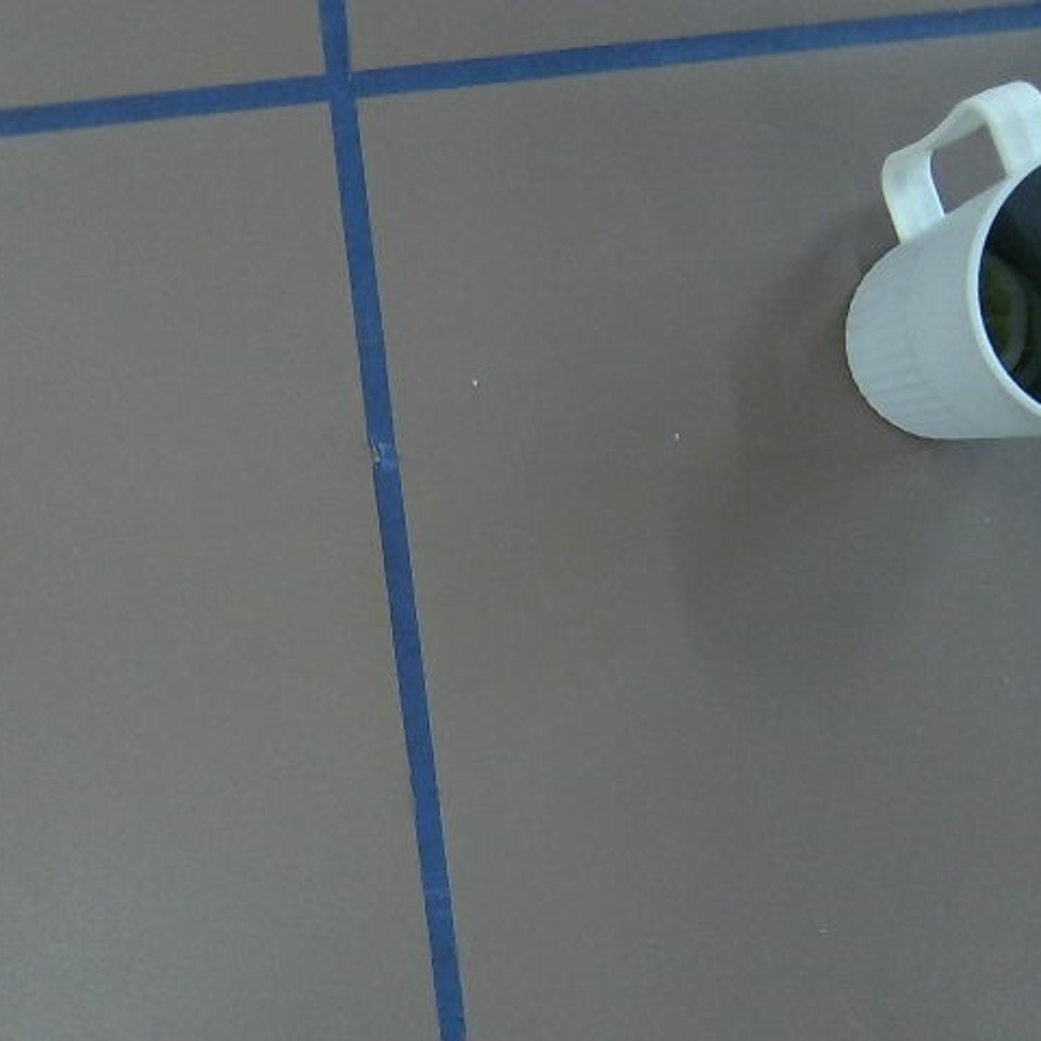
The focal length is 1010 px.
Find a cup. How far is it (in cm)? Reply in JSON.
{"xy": [1009, 319], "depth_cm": 38.0}
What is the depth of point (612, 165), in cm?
37.6
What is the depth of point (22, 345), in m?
0.371
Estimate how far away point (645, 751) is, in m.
0.383
